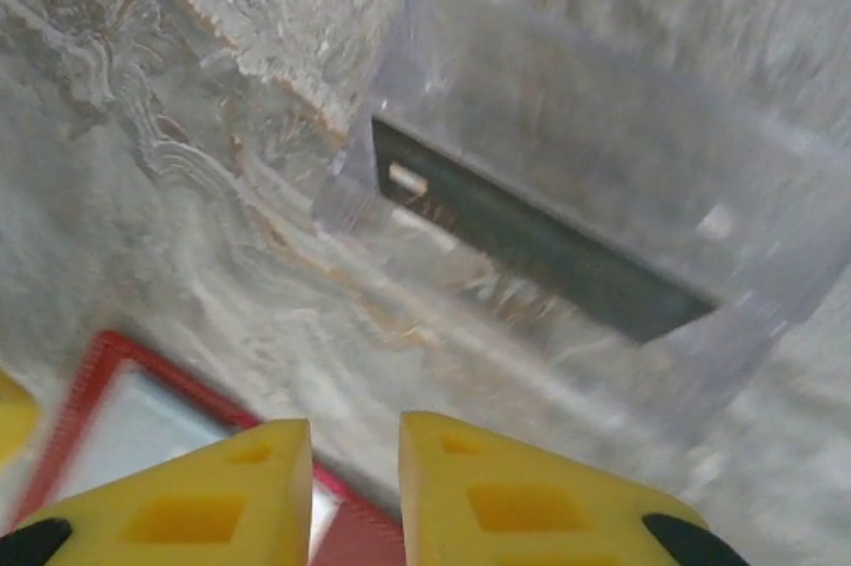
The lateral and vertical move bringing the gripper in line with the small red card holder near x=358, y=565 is 0.002 m to the right and 0.118 m down.
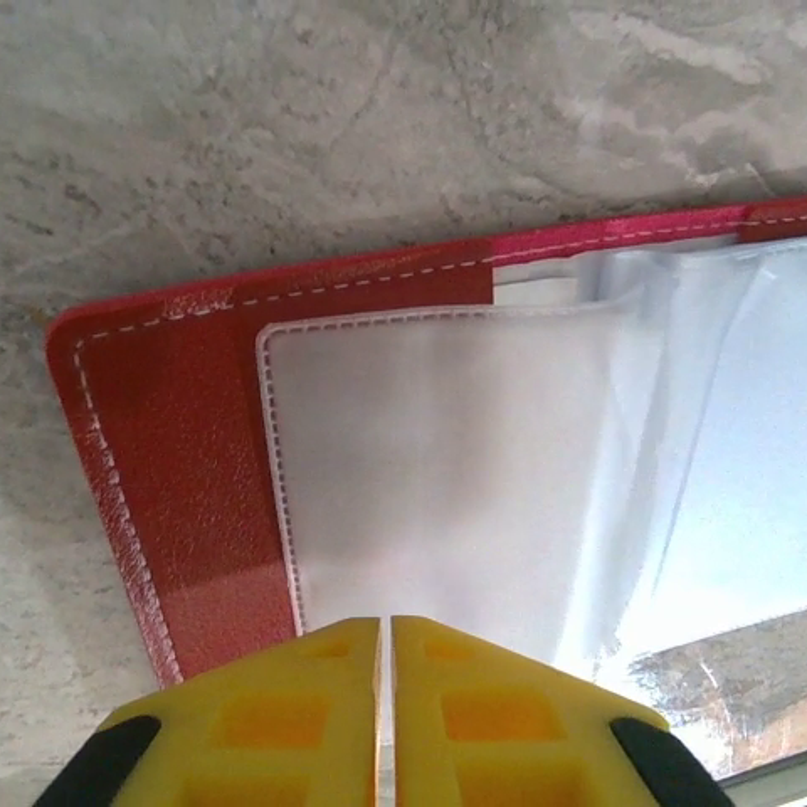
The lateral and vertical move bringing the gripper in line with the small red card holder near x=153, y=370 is 0.031 m to the left and 0.038 m up.
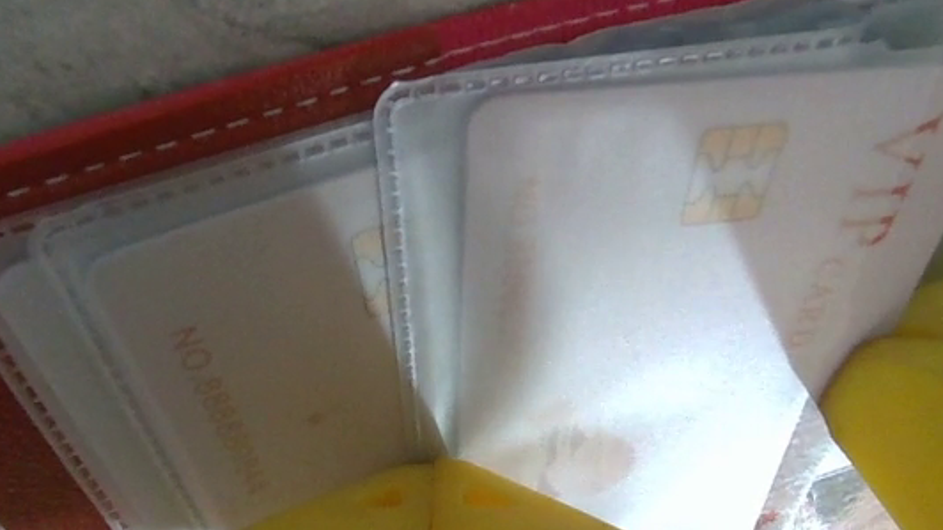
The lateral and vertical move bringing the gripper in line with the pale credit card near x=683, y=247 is 0.028 m to the right and 0.038 m up.
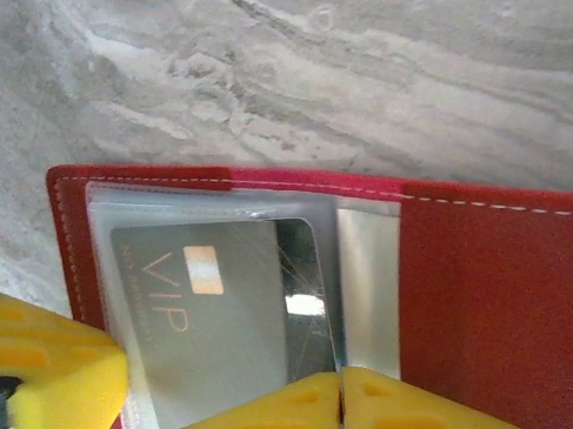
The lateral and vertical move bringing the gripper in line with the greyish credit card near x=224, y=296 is 0.026 m to the left and 0.012 m up.
